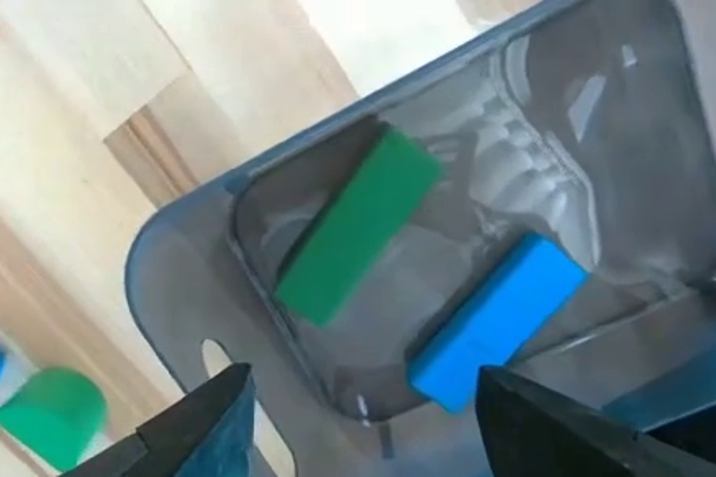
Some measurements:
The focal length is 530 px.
Q1. If you cut the photo vertically between the blue bar at (x=493, y=323) and the green bar at (x=353, y=227), would the green bar at (x=353, y=227) be on the left-hand piece?
A1. yes

Q2. To keep a tool well away from the blue bar at (x=493, y=323), on which side of the green bar at (x=353, y=227) should it wait, right or left in the image?
A2. left

